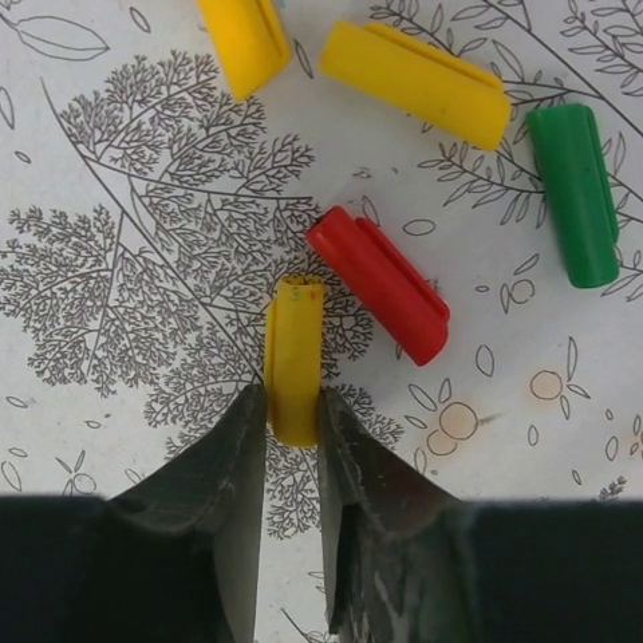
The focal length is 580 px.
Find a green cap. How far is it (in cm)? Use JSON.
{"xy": [574, 194], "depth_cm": 12.6}
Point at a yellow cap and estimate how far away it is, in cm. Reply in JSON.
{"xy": [295, 351], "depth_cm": 13.8}
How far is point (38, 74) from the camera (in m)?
0.131
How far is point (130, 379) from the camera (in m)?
0.153
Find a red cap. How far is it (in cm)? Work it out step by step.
Pixel: (378, 284)
Edges: (325, 215), (444, 347)
Span in pixels = √((444 − 325)² + (347 − 215)²) = 178 px
True span ≈ 4.2 cm
Distance = focal length × true span / span in pixels = 580 × 4.2 / 178 = 13.7 cm
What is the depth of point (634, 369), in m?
0.147
